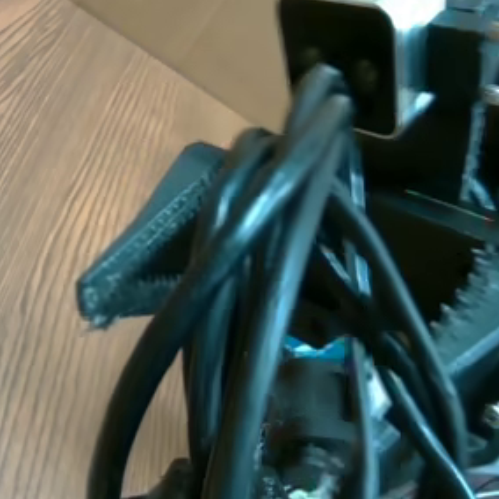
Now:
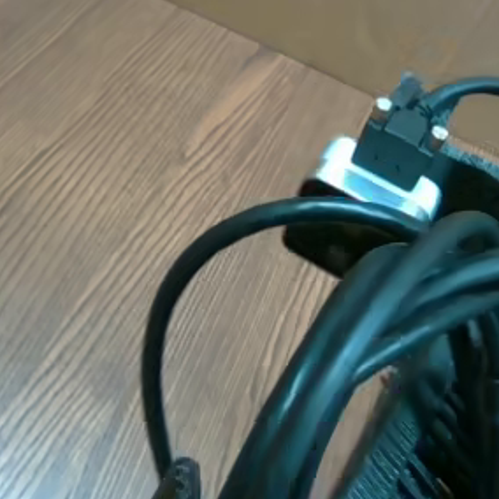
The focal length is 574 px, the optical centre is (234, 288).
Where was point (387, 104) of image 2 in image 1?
moved
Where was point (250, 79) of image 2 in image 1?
[17, 4]
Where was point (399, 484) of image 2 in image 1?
moved
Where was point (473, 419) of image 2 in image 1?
moved
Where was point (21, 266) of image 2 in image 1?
out of view
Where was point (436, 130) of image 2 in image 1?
moved
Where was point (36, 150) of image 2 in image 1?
out of view
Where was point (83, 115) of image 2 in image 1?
out of view
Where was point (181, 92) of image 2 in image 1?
out of view
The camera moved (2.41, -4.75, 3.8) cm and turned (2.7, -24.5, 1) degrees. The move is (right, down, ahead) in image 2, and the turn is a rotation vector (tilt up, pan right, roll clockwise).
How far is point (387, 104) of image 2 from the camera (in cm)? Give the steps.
Match in image 1: it moved, so can't triangulate
Depth: about 17.6 cm
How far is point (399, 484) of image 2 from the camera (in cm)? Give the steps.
Match in image 1: it moved, so can't triangulate
Depth: about 13.4 cm
